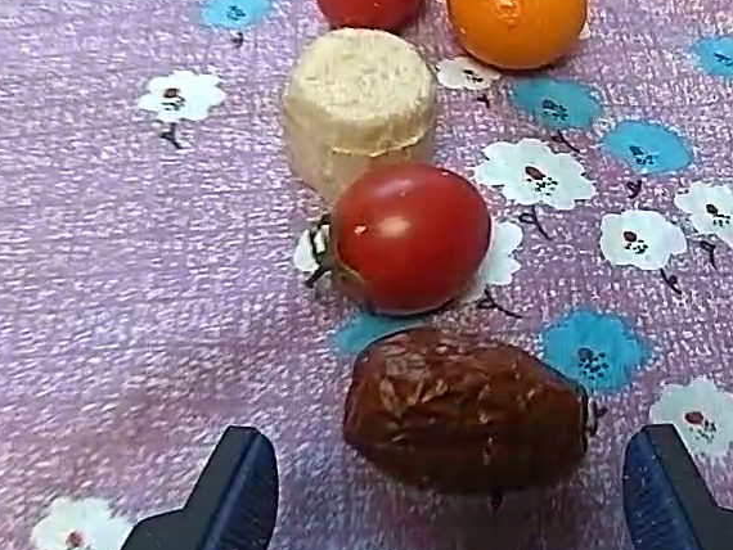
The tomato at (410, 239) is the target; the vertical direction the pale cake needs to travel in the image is down.
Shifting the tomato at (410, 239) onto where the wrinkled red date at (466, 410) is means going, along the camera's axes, 1.0cm to the right, 2.9cm down and 1.6cm back.
